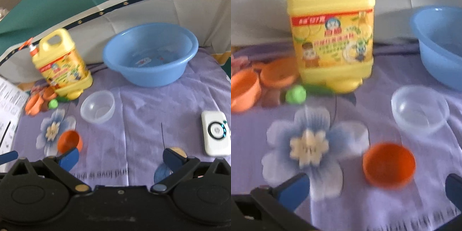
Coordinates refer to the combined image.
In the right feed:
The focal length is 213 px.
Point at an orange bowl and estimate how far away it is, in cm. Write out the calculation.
Position in the image: (388, 164)
Edge pixels: (362, 165), (415, 165)
Apparent size = 415 − 362 = 53 px
Real size ≈ 6.6 cm
Distance from the camera = focal length × real size / apparent size = 213 × 6.6 / 53 = 26.5 cm
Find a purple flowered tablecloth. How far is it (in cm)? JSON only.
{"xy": [380, 118], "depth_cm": 35.1}
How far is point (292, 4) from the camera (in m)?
0.28
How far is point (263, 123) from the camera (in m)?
0.34
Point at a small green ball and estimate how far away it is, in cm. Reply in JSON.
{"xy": [296, 94], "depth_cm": 35.5}
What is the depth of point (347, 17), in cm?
31.7
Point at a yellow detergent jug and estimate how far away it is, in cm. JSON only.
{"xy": [333, 25], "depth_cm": 32.2}
